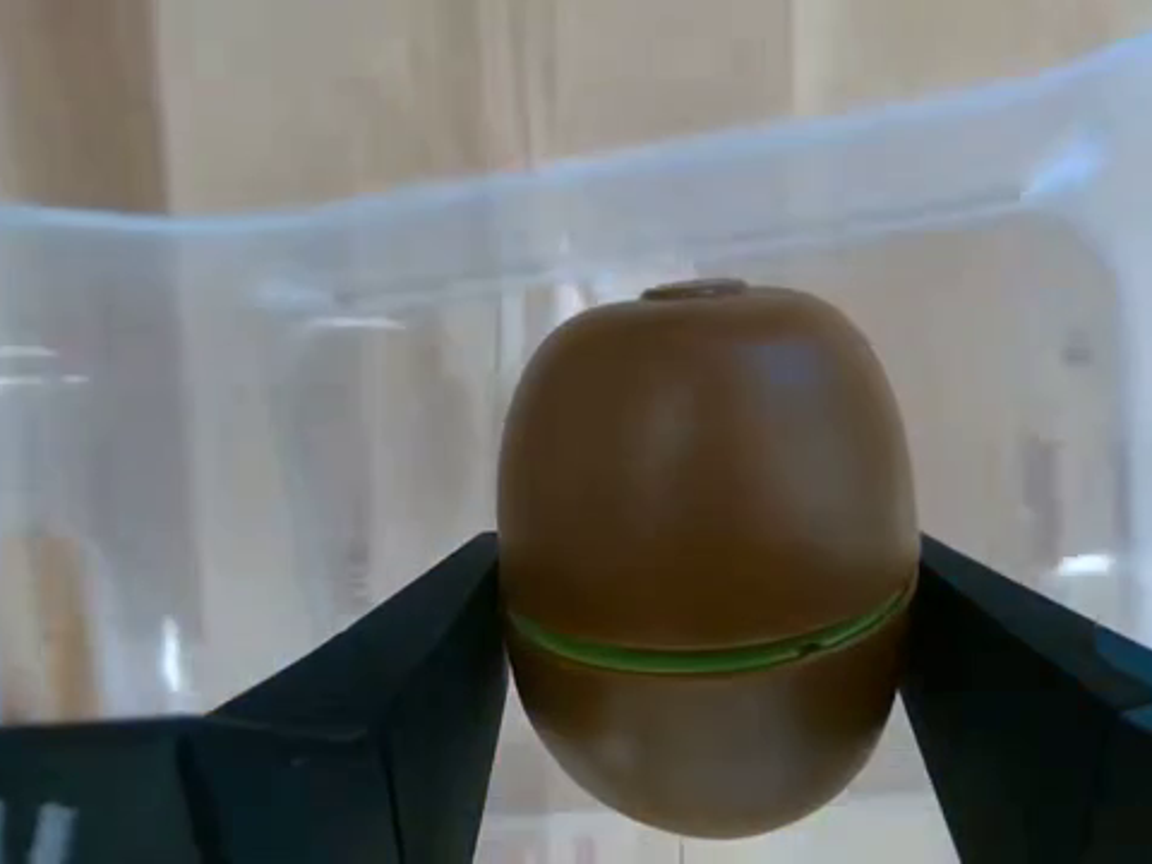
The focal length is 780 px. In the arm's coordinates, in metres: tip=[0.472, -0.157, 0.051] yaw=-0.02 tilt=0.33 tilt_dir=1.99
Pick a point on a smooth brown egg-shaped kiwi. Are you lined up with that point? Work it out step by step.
Smooth brown egg-shaped kiwi: pixel (706, 558)
Spot straight below the gripper: (706, 565)
Gap right in the image ≈ 0.001 m
Gap up in the image ≈ 0.007 m
Image right, in the arm's axes = (cos(yaw), sin(yaw)) = (cos(-0.02), sin(-0.02)) = (1.000, -0.020)
Image up, in the arm's axes = (-sin(yaw), cos(yaw)) = (0.020, 1.000)
Move = gap right × image right + gap up × image up = 0.001 × (1.000, -0.020) + 0.007 × (0.020, 1.000) = (0.001, 0.007) m
New position = tip + move = (0.472, -0.157) + (0.001, 0.007) = (0.473, -0.150) m
Length of the move = √(0.001² + 0.007²) = 0.007 m
Lined up (within 0.02 m)? 0.007 < 0.02, so yes
